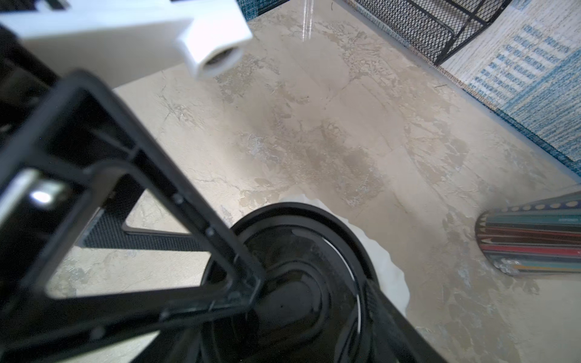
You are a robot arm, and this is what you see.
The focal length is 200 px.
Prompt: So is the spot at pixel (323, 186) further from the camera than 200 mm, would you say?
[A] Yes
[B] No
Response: [A]

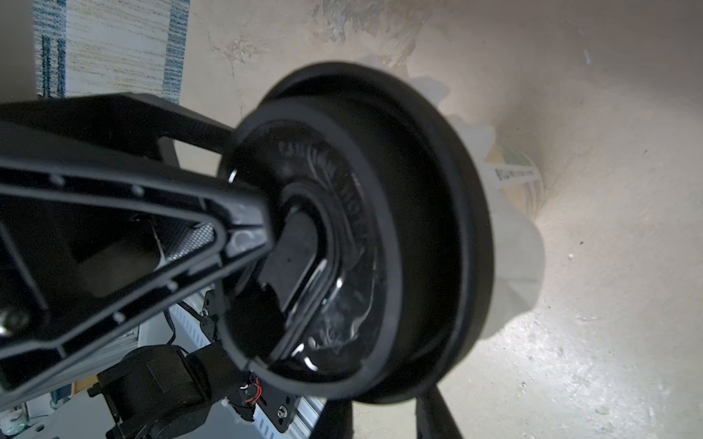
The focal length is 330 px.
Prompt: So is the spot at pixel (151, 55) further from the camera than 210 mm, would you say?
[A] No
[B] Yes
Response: [B]

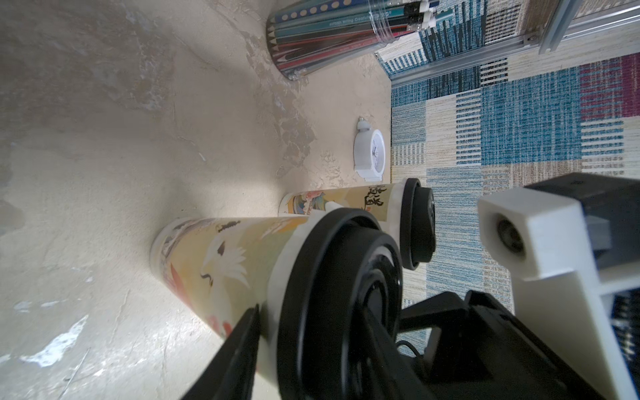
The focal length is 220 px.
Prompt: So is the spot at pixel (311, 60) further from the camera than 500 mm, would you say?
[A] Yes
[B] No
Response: [B]

